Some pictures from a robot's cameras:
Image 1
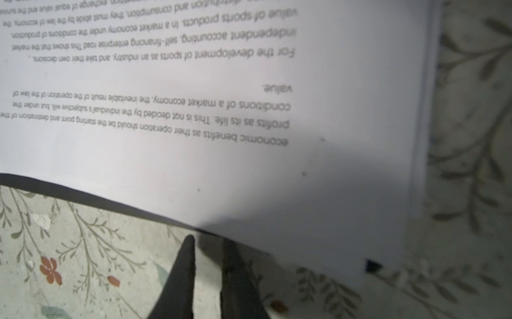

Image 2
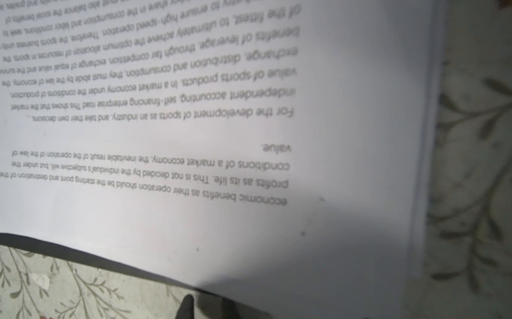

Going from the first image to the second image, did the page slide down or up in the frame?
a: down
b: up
a
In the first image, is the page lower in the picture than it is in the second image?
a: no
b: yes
a
